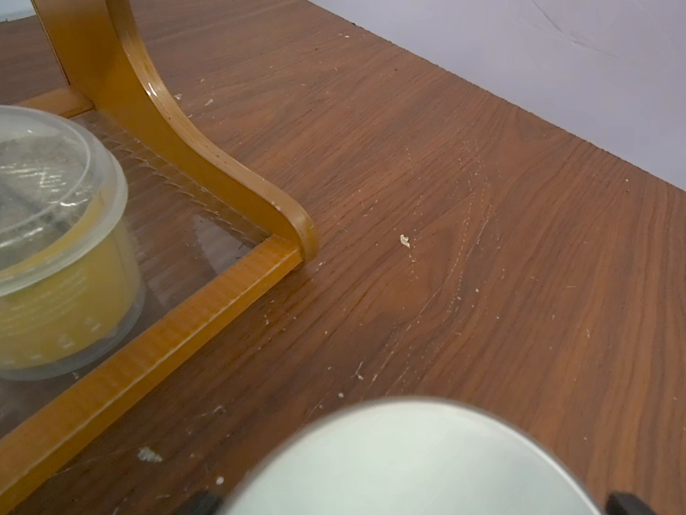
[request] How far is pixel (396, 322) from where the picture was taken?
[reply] 8 inches.
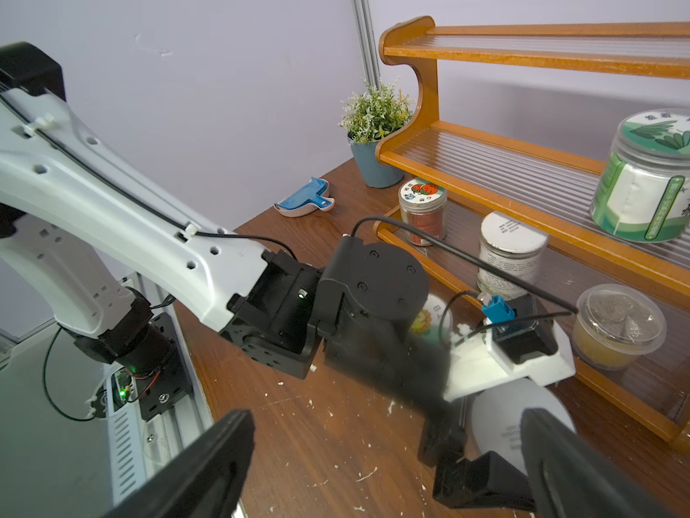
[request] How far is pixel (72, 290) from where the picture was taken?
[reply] 15 inches.
